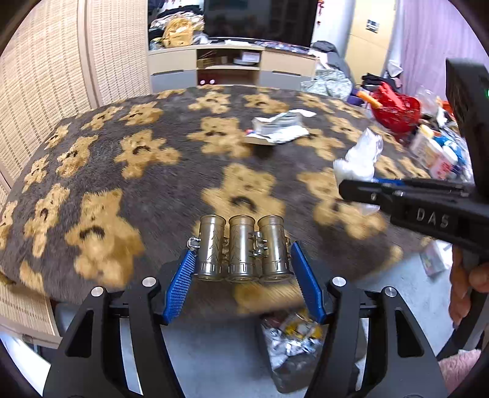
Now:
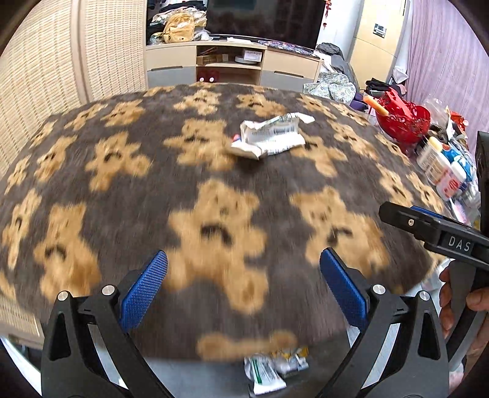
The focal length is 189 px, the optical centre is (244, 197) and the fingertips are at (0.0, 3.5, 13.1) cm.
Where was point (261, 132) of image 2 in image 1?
[271, 126]
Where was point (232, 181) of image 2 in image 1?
[251, 164]
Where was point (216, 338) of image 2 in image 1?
[251, 286]
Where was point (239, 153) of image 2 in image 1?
[256, 141]
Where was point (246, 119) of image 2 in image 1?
[255, 116]
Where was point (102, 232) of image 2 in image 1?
[141, 211]
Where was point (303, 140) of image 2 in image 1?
[306, 131]
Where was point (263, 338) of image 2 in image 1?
[290, 285]
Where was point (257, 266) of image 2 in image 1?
[279, 226]
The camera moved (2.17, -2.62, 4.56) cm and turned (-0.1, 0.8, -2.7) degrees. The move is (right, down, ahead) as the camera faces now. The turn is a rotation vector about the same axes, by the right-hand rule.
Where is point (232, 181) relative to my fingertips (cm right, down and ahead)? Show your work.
In image 1: (251, 164)
Lens distortion: small
Corrected for the turn = (251, 164) rotated by (0.1, -0.8, 2.7) degrees = (250, 164)
Parallax in x = 250 - 232 = 18 px
Pixels from centre = 250 - 244 = 6 px
Depth = (focal length * move right - pixels from centre * move ahead) / parallax = (189 * 2.17 - 6 * 4.56) / 18 = (410.13 - 27.36) / 18 = 382.77 / 18 = 21.3 cm
Right of the camera = (x - centre x) * depth / focal length = (232 - 244) * 21.3 / 189 = -1.4 cm
Down from the camera = (y - centre y) * depth / focal length = (181 - 197) * 21.3 / 189 = -1.8 cm
From the fingertips = (right, down, depth) - fingertips = (-1.4, -1.8, 21.3) - (0.0, 3.5, 13.1) = (-1.4, -5.3, 8.2) cm
Between the fingers? no
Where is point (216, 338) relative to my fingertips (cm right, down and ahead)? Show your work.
In image 1: (251, 286)
Lens distortion: too large to triangulate
Depth ~ 11.2 cm
Right of the camera ~ -2.2 cm
Down from the camera ~ 10.7 cm
From the fingertips = (right, down, depth) - fingertips = (-2.2, 10.7, 11.2) - (0.0, 3.5, 13.1) = (-2.2, 7.2, -1.9) cm
Between the fingers? no
